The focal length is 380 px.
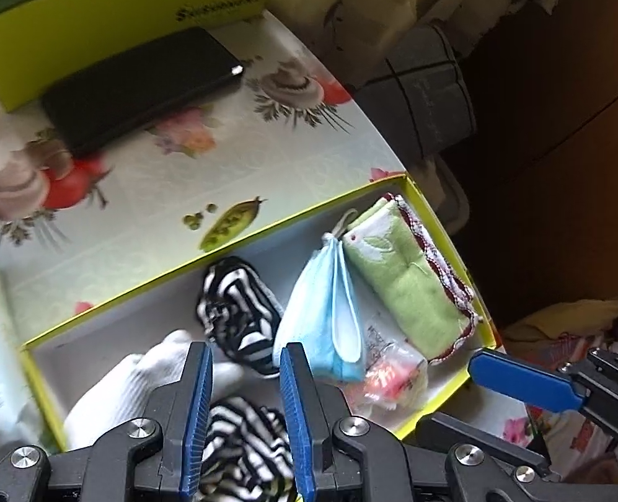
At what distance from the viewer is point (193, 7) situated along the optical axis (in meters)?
0.277

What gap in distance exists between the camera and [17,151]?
0.216 m

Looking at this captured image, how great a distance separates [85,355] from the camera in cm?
19.2

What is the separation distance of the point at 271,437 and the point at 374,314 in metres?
0.112

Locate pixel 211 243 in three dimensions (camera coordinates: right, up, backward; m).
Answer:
(-0.064, 0.005, -0.248)

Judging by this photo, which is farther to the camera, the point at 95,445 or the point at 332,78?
the point at 332,78

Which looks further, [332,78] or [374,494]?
[332,78]

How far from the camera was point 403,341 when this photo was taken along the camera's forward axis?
25.7 cm

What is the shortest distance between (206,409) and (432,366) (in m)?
0.211

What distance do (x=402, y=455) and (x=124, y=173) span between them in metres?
0.246

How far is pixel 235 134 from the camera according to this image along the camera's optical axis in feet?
0.931

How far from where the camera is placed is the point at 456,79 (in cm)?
65.3

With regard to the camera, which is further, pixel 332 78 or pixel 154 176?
pixel 332 78

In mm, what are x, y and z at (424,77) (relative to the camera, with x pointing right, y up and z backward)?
(217, 305, -613)

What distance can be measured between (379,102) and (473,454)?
1.908 ft

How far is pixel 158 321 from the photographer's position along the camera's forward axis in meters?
0.216

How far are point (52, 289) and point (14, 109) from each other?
0.163m

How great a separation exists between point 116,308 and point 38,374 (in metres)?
0.060

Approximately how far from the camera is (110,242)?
0.223m

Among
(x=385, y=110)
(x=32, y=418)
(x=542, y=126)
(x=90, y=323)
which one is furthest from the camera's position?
(x=542, y=126)

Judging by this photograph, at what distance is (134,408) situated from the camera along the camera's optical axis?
0.149 meters

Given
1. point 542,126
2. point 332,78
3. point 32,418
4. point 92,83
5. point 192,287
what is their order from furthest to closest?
1. point 542,126
2. point 332,78
3. point 92,83
4. point 192,287
5. point 32,418

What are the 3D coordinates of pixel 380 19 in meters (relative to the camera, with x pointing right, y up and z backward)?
(0.095, 0.269, -0.386)
